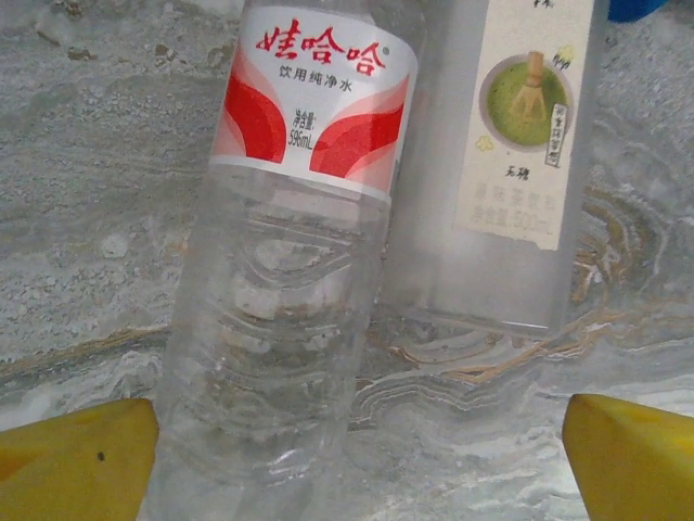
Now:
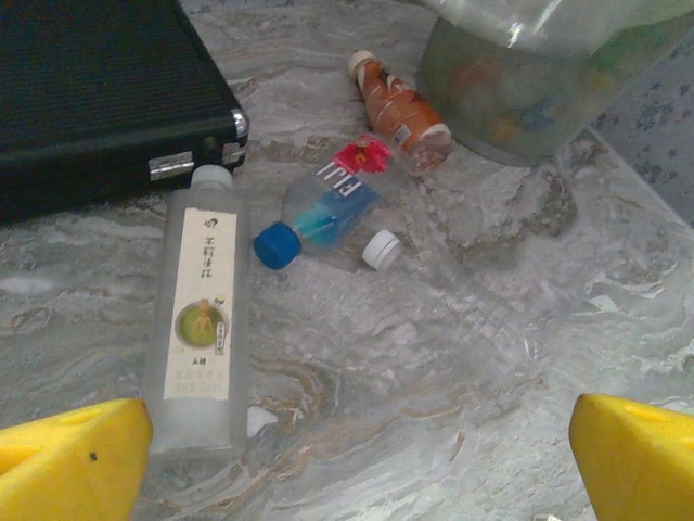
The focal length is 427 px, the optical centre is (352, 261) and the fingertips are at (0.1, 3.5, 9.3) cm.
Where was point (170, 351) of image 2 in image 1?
[470, 143]
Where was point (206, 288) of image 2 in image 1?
[541, 29]
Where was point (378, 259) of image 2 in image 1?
out of view
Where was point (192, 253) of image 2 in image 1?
out of view
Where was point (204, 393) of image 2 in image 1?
[521, 233]
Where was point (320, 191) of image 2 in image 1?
out of view
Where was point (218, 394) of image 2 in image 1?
[543, 238]
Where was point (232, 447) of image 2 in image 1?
[548, 329]
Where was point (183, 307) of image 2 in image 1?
[498, 62]
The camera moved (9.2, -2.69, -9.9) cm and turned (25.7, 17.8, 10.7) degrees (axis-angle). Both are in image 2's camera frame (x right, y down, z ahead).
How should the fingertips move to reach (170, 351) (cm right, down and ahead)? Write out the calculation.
Match in image 1: (470, 143)
Lens distortion: small
With the camera's turn undone = (470, 143) rotated by (-25.7, -17.8, -10.7) degrees = (327, 333)
Disparity in x = 327 − 170 = 157 px
Pixels from centre = 327 − 352 = -25 px
Depth = (focal length × move right − pixels from centre × move ahead) ÷ disparity = (427 × 9.2 − (-25) × (-9.9)) ÷ 157 = (3928.4 − 247.5) ÷ 157 = 3680.9 ÷ 157 = 23.4 cm
Right of the camera = (x − centre x) × depth ÷ focal length = (170 − 352) × 23.4 ÷ 427 = -10.0 cm
Down from the camera = (y − centre y) × depth ÷ focal length = (351 − 261) × 23.4 ÷ 427 = 4.9 cm
From the fingertips = (right, down, depth) − fingertips = (-10.0, 4.9, 23.4) − (0.1, 3.5, 9.3) = (-10.1, 1.4, 14.1) cm
Between the fingers? no
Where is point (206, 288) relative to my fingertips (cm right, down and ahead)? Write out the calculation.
Match in image 1: (541, 29)
Lens distortion: small
With the camera's turn undone = (541, 29) rotated by (-25.7, -17.8, -10.7) degrees = (362, 234)
Disparity in x = 362 − 206 = 156 px
Pixels from centre = 362 − 352 = 10 px
Depth = (focal length × move right − pixels from centre × move ahead) ÷ disparity = (427 × 9.2 − 10 × (-9.9)) ÷ 156 = (3928.4 − (-99)) ÷ 156 = 4027.4 ÷ 156 = 25.8 cm
Right of the camera = (x − centre x) × depth ÷ focal length = (206 − 352) × 25.8 ÷ 427 = -8.8 cm
Down from the camera = (y − centre y) × depth ÷ focal length = (288 − 261) × 25.8 ÷ 427 = 1.6 cm
From the fingertips = (right, down, depth) − fingertips = (-8.8, 1.6, 25.8) − (0.1, 3.5, 9.3) = (-8.9, -1.9, 16.5) cm
Between the fingers? no
